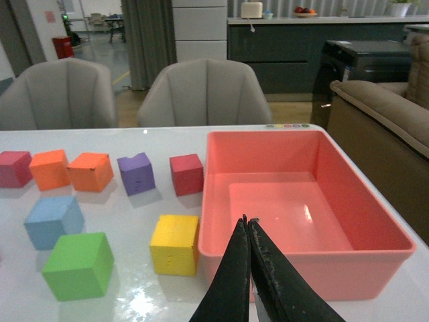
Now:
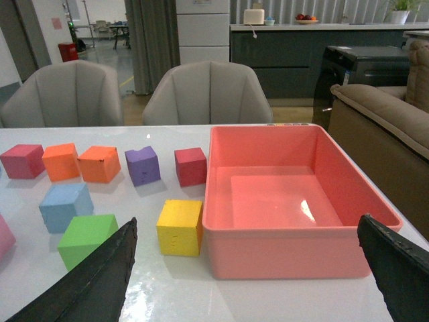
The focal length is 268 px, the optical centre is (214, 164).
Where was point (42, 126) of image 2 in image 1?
[32, 128]
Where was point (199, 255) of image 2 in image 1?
[195, 275]
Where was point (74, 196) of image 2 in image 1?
[62, 211]
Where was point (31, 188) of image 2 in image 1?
[19, 198]
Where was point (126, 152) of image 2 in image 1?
[118, 160]
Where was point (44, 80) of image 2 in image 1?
[34, 79]
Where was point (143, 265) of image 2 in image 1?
[135, 286]
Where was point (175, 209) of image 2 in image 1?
[170, 226]
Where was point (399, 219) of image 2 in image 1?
[411, 240]
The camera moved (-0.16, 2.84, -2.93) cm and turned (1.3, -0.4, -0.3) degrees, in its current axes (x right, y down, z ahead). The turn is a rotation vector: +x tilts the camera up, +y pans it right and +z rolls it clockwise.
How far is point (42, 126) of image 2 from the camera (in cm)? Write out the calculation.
In image 1: (32, 128)
Lens distortion: small
Corrected for the turn = (32, 128) rotated by (-1.3, 0.4, 0.3) degrees = (35, 133)
Shift in x = 35 - 42 = -7 px, too small to triangulate
Depth ≈ 109.6 cm
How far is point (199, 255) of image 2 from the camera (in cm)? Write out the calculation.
In image 1: (195, 275)
Lens distortion: small
Corrected for the turn = (195, 275) rotated by (-1.3, 0.4, 0.3) degrees = (196, 282)
Shift in y = 282 - 255 = 27 px
Pixels from centre = 282 - 164 = 118 px
Depth = (focal length × move down - pixels from centre × move ahead) / shift = (268 × 2.84 - 118 × (-2.93)) / 27 = (761.12 - (-345.74)) / 27 = 1106.86 / 27 = 41.0 cm
